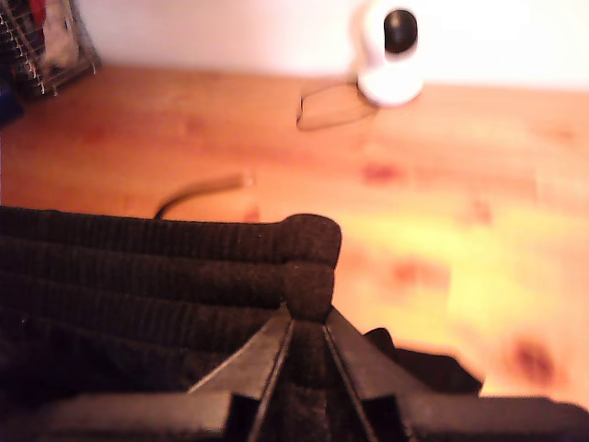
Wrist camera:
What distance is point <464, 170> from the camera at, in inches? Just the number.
16.8
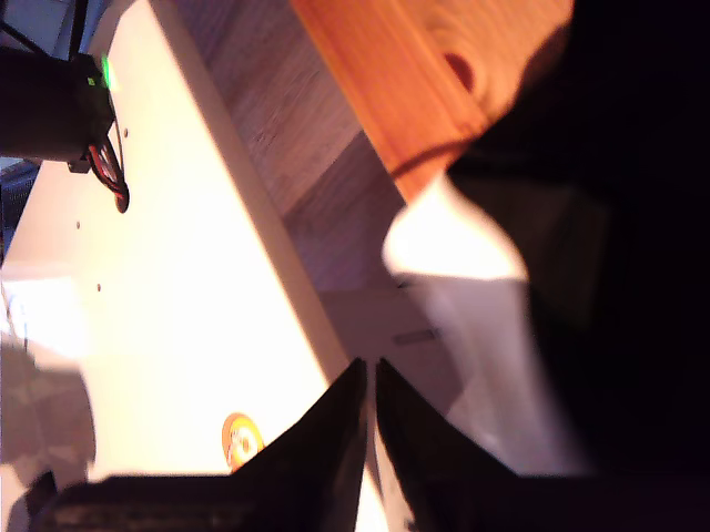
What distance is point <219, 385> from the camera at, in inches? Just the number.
10.5
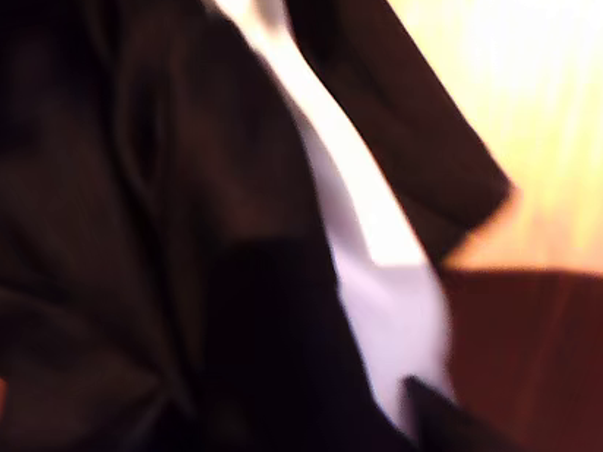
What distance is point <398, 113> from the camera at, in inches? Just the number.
7.0
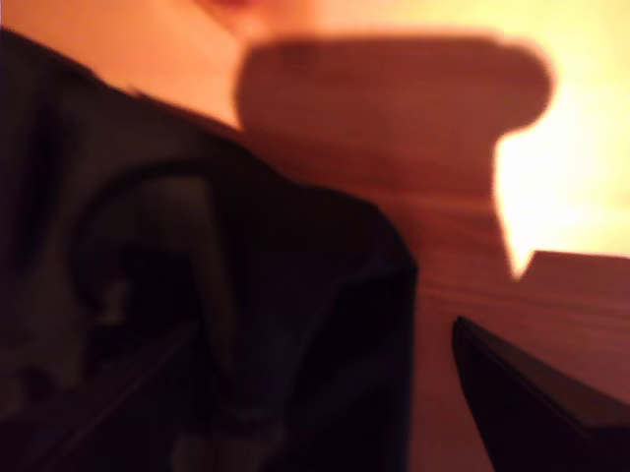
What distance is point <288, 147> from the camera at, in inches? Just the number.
5.5
